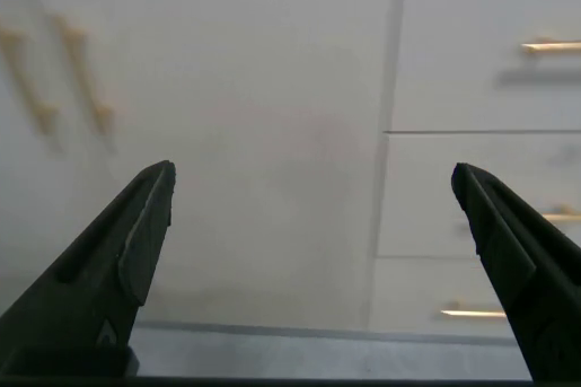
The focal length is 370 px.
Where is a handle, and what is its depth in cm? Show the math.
Pixel: (72, 36)
Opposite edges: (68, 22), (107, 131)
Size in pixels = sqrt((107 - 68)^2 + (131 - 22)^2) = 116 px
Physical size: about 13.4 cm
Distance = focal length * physical size / size in pixels = 370 * 13.4 / 116 = 42.7 cm
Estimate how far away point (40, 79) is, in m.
0.445
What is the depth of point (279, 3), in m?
0.369
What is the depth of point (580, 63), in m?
0.385
